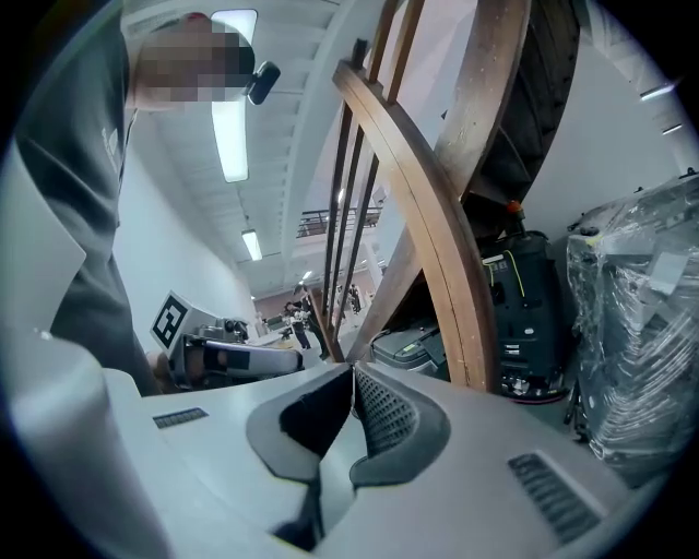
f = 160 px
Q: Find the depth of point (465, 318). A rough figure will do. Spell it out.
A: Forty-seven centimetres
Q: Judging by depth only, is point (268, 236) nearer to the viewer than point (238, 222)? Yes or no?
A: No
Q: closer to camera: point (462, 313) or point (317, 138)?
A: Point (462, 313)
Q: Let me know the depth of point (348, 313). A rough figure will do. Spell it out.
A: Four hundred ninety-three centimetres
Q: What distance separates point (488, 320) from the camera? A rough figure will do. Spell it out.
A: Forty-five centimetres
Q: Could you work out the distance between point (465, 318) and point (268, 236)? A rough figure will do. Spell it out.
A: Three hundred sixty-three centimetres
